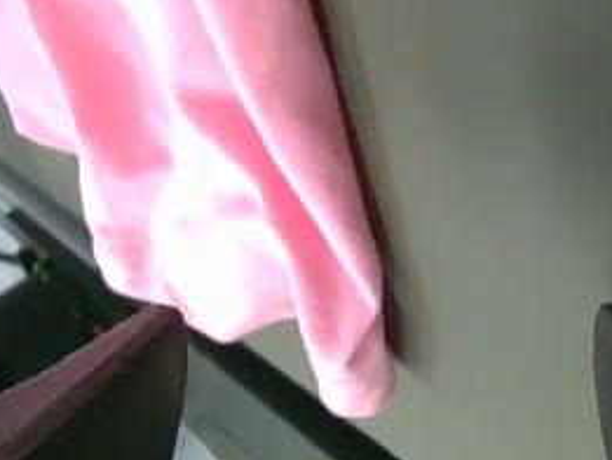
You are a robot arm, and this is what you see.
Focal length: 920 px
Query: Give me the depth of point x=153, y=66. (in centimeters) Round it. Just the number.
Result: 23
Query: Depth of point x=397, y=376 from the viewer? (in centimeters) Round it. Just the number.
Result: 25
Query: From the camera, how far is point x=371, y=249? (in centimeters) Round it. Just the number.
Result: 20
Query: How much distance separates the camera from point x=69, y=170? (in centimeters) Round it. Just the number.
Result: 45
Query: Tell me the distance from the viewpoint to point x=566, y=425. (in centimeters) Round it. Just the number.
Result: 19
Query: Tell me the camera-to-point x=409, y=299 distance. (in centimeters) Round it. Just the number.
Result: 22
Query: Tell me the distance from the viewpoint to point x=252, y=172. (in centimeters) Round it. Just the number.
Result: 21
